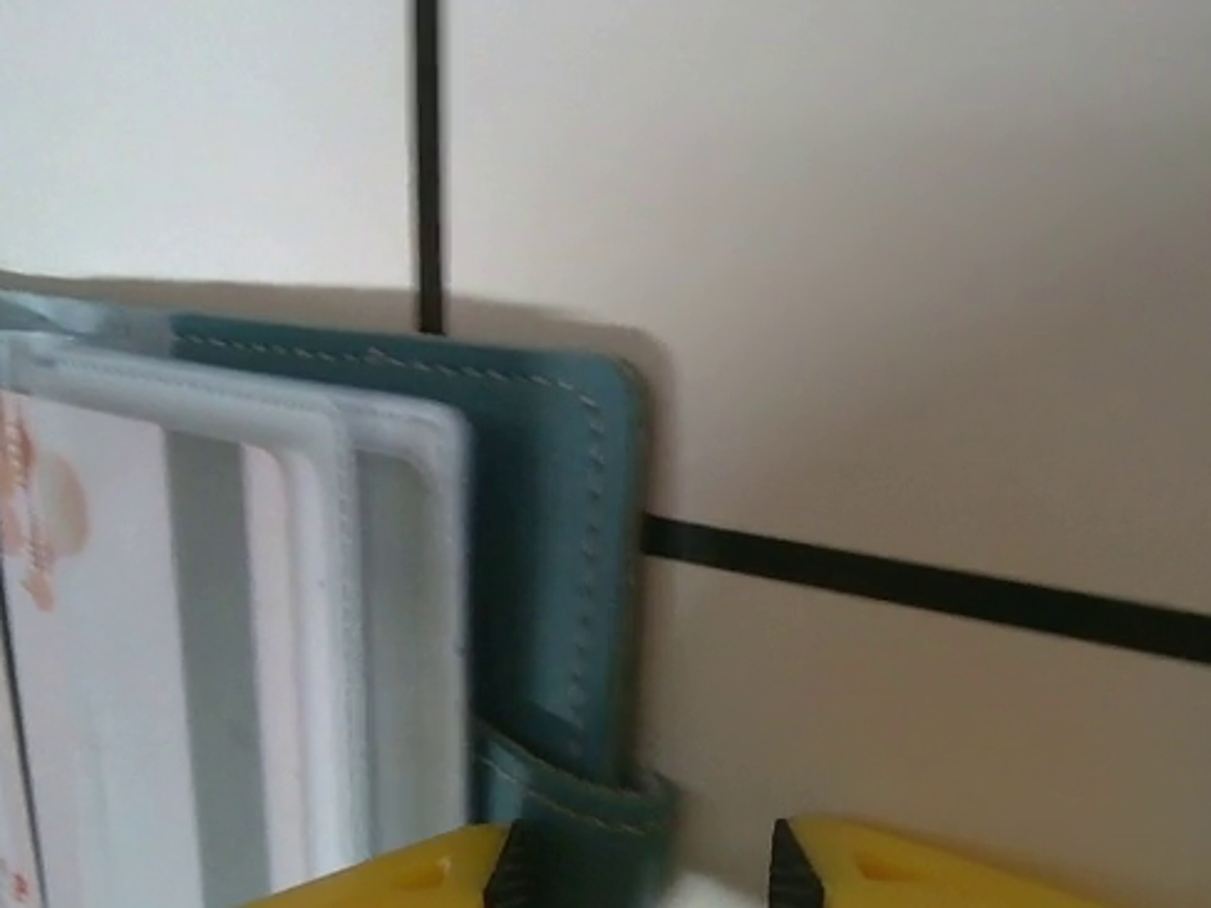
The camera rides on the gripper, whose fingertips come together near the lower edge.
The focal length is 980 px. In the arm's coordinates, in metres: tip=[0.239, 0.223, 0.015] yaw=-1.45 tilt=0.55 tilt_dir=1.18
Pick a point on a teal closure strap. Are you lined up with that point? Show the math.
Teal closure strap: at (581, 847)
Spot straight below the gripper: (651, 873)
Offset right in the picture ≈ -0.006 m
Offset up in the picture ≈ 0.004 m
Picture right, in the arm's axes = (cos(yaw), sin(yaw)) = (cos(-1.45), sin(-1.45)) = (0.121, -0.993)
Picture up, in the arm's axes = (-sin(yaw), cos(yaw)) = (0.993, 0.121)
Move = offset right · picture right + offset up · picture up = -0.006 · (0.121, -0.993) + 0.004 · (0.993, 0.121) = (0.003, 0.006) m
Goal = tip + move = (0.239, 0.223) + (0.003, 0.006) = (0.242, 0.229) m
Length of the move = √(0.003² + 0.006²) = 0.007 m
Lined up (within 0.02 m)? 0.007 < 0.02, so yes
